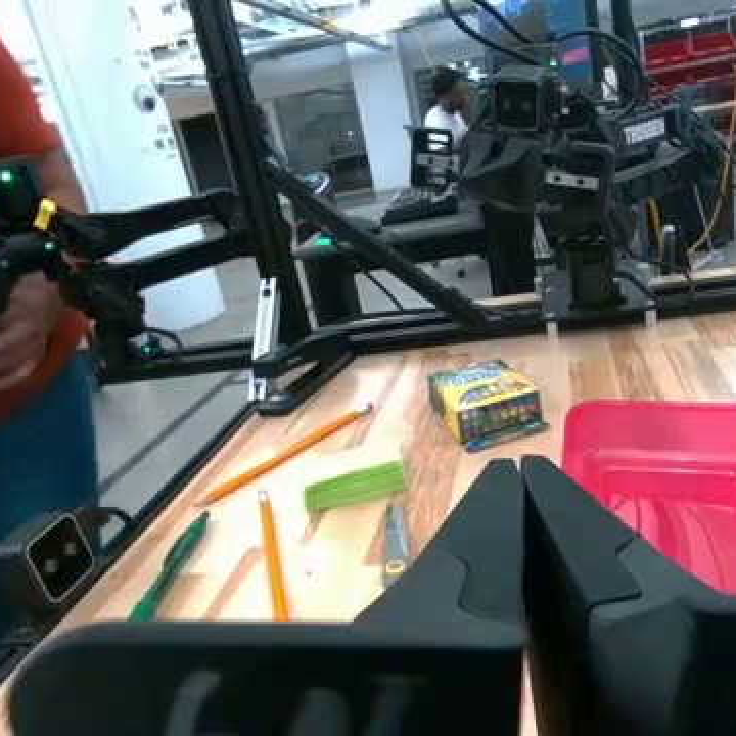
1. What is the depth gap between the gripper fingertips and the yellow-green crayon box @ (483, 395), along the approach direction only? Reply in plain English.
38.8 cm or so.
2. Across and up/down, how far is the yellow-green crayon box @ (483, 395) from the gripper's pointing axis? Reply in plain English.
It's 2.2 cm right and 14.7 cm down.
